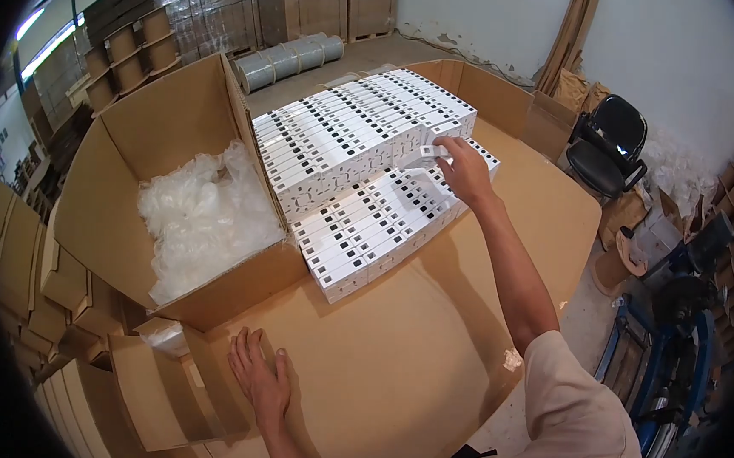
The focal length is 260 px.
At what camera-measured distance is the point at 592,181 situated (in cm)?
123.0

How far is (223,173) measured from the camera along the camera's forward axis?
52.5 centimetres

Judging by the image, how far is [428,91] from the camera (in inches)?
24.20

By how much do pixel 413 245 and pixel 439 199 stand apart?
109 mm

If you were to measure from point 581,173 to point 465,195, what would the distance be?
1.52 meters

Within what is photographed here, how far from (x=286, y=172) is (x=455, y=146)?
295mm

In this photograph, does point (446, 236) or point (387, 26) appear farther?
point (387, 26)

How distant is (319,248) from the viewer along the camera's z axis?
45.6 centimetres

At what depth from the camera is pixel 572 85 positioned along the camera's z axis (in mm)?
1731

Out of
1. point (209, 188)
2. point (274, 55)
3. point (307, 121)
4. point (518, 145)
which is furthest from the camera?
point (274, 55)

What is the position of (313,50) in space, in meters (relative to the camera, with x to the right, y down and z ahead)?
(-0.673, -2.073, 2.506)

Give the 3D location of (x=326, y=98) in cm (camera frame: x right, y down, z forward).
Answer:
(-10.3, -31.8, 57.9)

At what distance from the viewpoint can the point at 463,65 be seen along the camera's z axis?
76.9 cm

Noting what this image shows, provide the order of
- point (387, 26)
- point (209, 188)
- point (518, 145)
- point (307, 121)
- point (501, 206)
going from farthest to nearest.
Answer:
point (387, 26)
point (518, 145)
point (307, 121)
point (209, 188)
point (501, 206)

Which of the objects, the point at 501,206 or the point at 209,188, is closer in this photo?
the point at 501,206

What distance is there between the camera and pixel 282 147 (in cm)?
47.3

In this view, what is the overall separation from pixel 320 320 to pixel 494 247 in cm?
33.8

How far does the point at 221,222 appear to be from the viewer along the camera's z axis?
0.45 m

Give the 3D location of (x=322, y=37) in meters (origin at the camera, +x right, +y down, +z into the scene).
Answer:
(-0.634, -2.476, 2.720)

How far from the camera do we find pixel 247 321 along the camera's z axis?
46.3cm

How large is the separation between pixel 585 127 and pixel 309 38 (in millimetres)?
3364

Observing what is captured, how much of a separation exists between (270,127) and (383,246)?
0.34 metres
